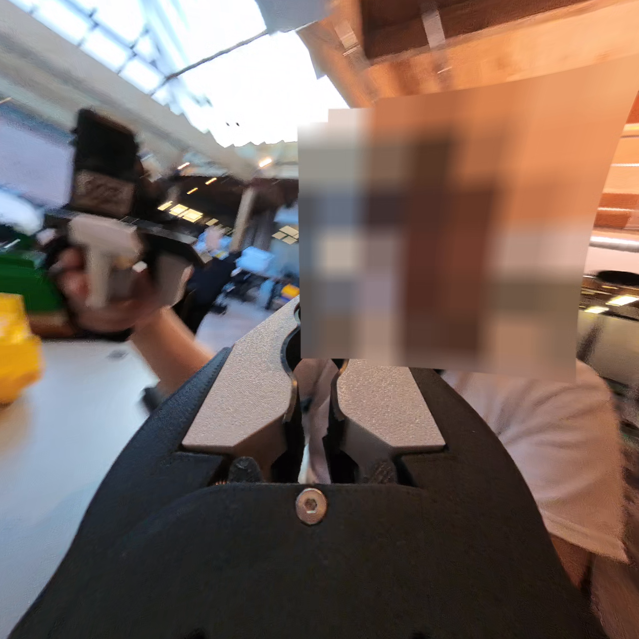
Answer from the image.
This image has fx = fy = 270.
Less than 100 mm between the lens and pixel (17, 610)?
No

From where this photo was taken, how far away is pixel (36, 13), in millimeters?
The z-distance from the camera to pixel (36, 13) is 3784 mm.

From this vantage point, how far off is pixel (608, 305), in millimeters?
The camera sees pixel (608, 305) at a depth of 4135 mm.

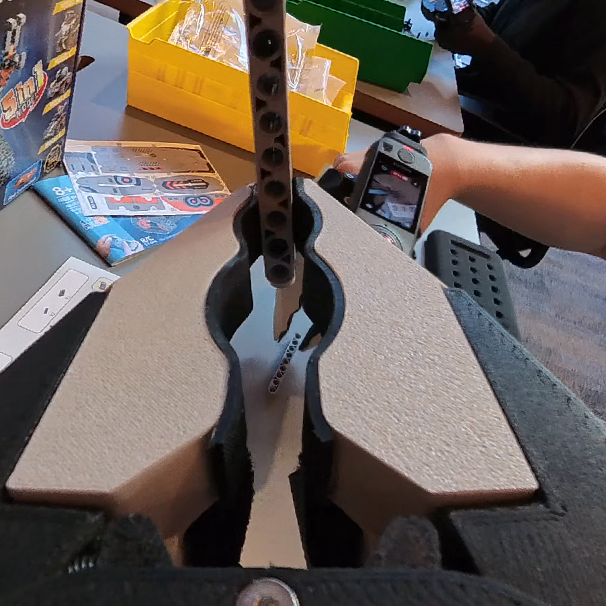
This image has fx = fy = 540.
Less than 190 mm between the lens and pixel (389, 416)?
Yes

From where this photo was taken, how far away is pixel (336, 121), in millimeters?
The z-distance from the camera to pixel (336, 121) is 627 mm.

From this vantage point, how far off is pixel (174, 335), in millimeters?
The camera sees pixel (174, 335) at a depth of 87 mm.

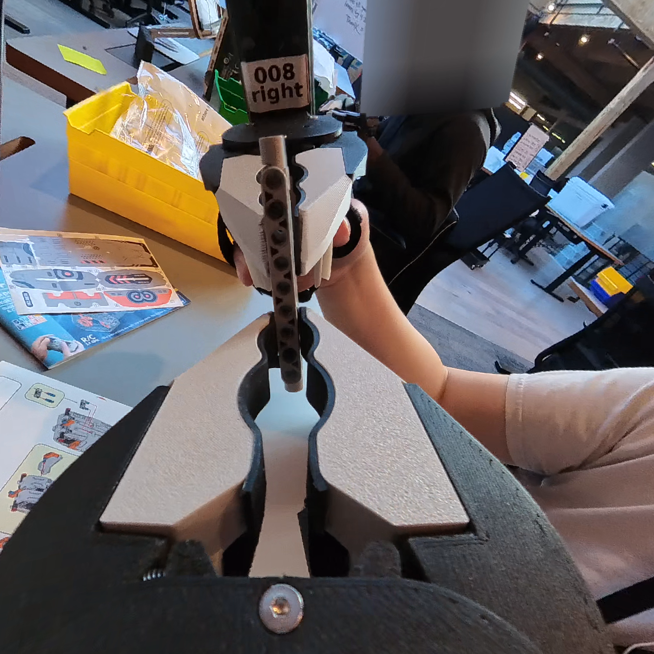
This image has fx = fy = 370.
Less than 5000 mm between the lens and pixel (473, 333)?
Yes

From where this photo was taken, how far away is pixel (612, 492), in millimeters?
The z-distance from the camera to pixel (612, 492) is 357 mm.

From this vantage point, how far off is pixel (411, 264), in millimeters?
The camera sees pixel (411, 264) at a depth of 1295 mm.

